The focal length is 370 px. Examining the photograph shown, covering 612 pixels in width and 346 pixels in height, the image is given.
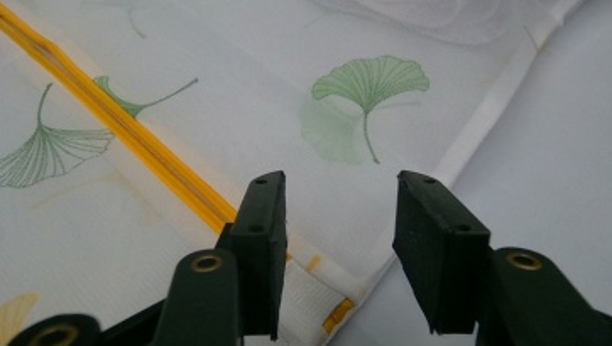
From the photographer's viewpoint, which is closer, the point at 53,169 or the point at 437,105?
the point at 53,169

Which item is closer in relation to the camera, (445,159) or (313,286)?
(313,286)

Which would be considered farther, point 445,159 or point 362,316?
point 445,159

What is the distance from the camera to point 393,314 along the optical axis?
0.136 meters

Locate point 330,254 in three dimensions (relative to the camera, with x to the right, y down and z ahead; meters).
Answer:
(0.010, 0.033, 0.147)

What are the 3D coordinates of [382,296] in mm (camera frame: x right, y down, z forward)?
(29, 46, 136)

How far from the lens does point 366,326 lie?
0.133 metres

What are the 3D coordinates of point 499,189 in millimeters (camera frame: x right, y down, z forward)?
(91, 8, 171)

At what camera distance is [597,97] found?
0.216m

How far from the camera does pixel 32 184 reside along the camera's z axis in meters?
0.155

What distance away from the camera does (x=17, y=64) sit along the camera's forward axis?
0.197 m

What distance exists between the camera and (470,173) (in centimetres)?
17.5

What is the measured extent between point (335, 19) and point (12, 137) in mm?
188

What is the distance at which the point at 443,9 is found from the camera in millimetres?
252

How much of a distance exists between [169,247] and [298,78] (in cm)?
11.3

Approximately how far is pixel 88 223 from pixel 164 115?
6.3 cm

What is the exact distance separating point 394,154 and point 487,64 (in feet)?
0.322

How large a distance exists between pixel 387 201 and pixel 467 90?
93 millimetres

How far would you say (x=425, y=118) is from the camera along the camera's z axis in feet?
0.633

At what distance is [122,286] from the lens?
0.135 m

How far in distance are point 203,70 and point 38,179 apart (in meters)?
0.094

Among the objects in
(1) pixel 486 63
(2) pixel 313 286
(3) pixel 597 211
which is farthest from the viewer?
(1) pixel 486 63

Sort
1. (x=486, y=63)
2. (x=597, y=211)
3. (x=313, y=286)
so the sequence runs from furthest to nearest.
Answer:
(x=486, y=63) → (x=597, y=211) → (x=313, y=286)
